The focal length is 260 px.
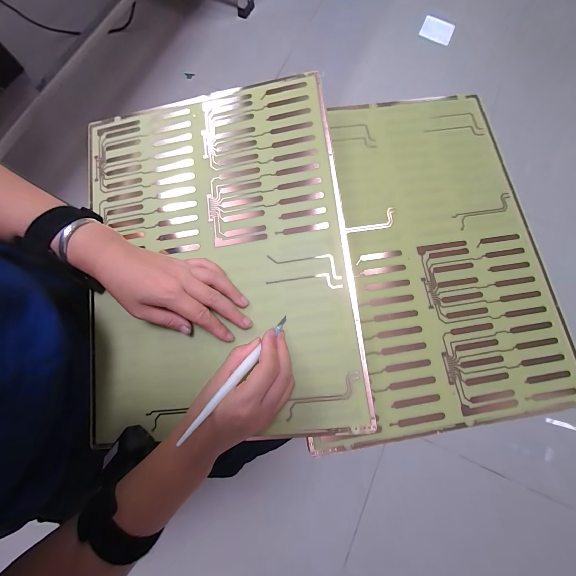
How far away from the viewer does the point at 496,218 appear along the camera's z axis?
338 millimetres

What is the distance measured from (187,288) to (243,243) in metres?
0.09

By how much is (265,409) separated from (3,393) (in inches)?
7.65

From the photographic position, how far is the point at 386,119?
371 mm

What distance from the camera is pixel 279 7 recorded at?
1097 millimetres

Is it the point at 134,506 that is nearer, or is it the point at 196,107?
the point at 134,506

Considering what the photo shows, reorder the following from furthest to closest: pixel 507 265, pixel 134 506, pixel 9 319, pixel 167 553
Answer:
pixel 167 553, pixel 507 265, pixel 134 506, pixel 9 319

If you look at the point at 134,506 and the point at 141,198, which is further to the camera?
the point at 141,198

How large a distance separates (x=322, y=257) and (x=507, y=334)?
0.24m

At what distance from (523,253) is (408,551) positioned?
1.75 m

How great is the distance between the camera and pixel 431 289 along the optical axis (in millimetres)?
312

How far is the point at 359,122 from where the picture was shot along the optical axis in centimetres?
36.6

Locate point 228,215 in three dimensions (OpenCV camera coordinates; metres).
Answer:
(-0.074, -0.090, 0.319)

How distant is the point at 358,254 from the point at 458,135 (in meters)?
0.24

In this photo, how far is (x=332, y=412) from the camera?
27.1cm

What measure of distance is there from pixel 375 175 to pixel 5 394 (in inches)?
16.93

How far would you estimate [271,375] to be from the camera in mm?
235

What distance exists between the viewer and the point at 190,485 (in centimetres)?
23.8

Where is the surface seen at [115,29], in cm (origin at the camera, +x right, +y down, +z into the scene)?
(-67.1, -100.3, 99.9)

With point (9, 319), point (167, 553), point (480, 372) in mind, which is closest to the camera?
point (9, 319)

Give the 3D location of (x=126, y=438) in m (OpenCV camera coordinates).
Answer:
(-0.175, 0.163, 0.279)

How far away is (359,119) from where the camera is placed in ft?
1.20

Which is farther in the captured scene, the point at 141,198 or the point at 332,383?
the point at 141,198
